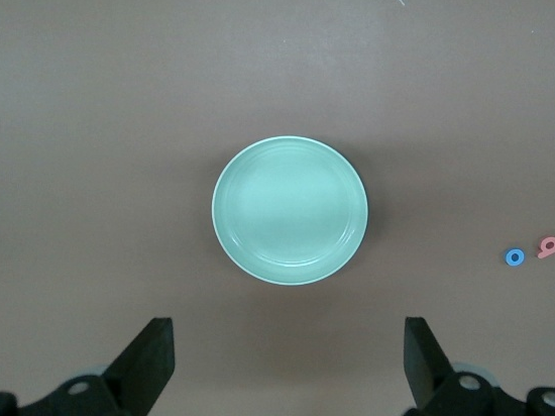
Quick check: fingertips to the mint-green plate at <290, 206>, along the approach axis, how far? Something like 13.9 in.
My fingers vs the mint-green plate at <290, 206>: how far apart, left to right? Around 0.9 in to the left.
